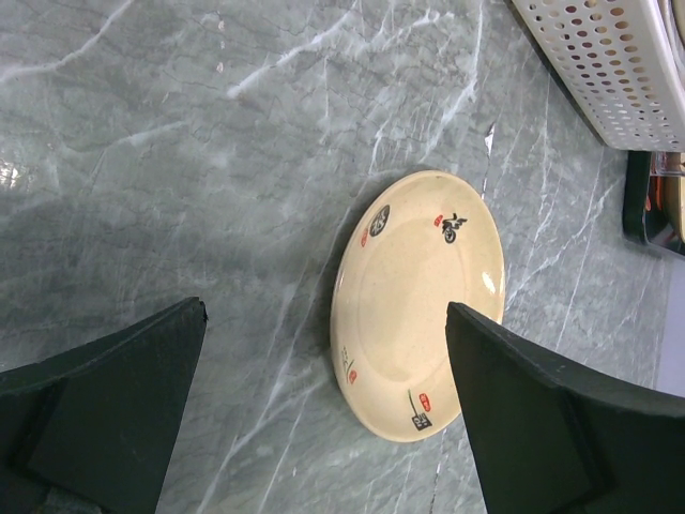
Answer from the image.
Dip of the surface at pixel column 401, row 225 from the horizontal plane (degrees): 6
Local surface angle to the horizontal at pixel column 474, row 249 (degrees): 33
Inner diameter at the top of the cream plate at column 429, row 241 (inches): 5.5
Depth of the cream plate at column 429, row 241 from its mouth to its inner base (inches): 0.6
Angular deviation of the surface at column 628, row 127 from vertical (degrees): 15
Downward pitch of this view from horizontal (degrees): 49
